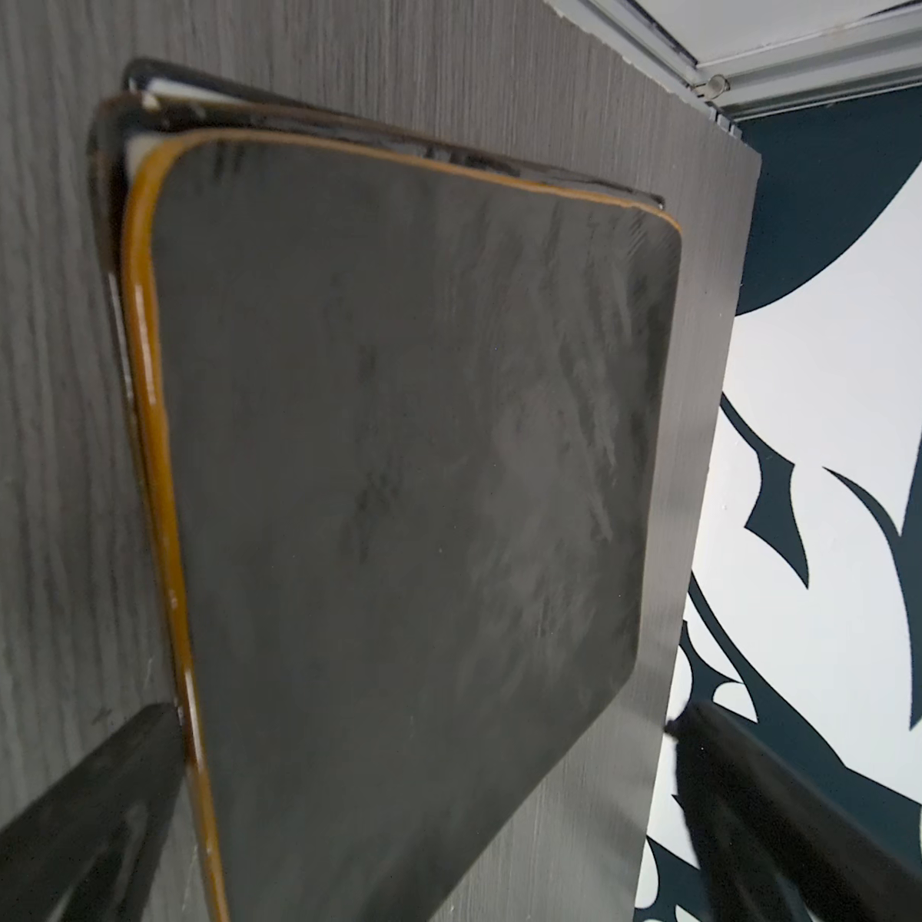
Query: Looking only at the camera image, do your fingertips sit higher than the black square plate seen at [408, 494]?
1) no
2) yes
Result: 1
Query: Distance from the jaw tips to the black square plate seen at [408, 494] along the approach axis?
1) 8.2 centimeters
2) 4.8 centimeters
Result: 2
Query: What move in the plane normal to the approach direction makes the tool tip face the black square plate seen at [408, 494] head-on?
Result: Left: 0.2 centimeters / up: 1.9 centimeters.
